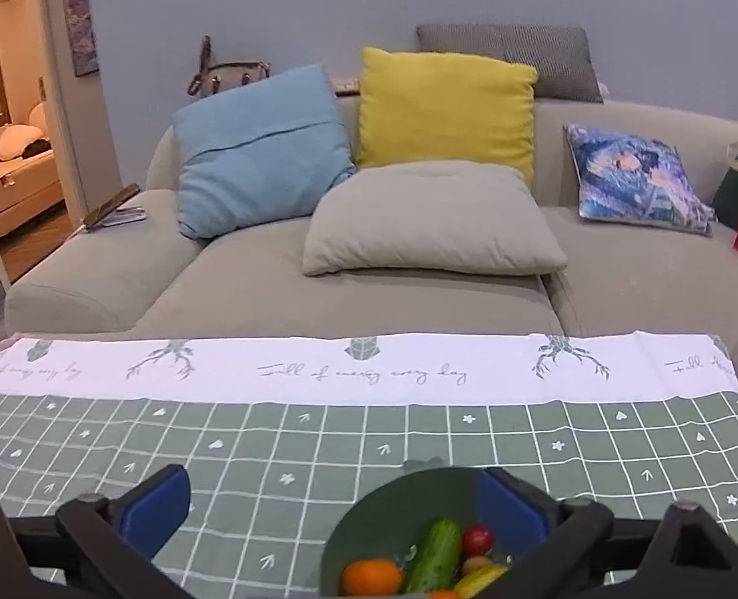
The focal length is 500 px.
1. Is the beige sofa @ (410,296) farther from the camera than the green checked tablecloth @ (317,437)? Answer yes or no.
yes
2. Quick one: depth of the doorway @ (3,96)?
Roughly 394.7 cm from the viewpoint.
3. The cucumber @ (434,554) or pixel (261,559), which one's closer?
It looks like the cucumber @ (434,554) is nearer.
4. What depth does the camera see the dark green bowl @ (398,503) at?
About 37.9 cm.
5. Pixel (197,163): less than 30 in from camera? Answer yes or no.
no
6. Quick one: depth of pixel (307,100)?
120.3 cm or so.
